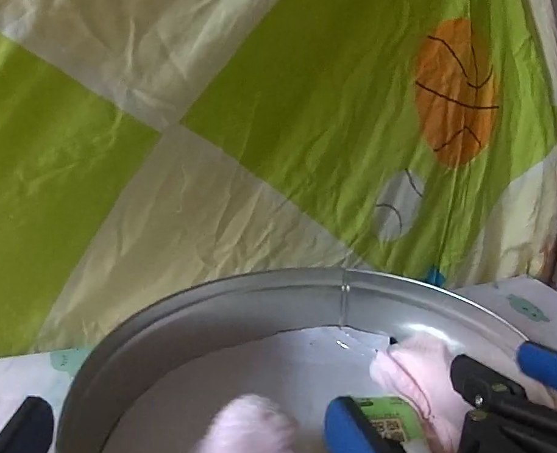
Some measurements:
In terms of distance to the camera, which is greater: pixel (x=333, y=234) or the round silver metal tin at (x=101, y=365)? pixel (x=333, y=234)
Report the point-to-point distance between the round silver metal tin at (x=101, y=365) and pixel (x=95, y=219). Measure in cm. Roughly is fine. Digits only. 12
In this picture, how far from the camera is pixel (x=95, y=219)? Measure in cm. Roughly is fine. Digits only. 25
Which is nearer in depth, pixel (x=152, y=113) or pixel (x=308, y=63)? pixel (x=152, y=113)
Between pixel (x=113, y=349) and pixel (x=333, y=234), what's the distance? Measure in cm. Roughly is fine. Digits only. 22
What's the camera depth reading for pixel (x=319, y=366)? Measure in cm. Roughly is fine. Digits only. 26
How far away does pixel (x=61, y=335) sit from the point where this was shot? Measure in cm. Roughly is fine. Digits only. 27
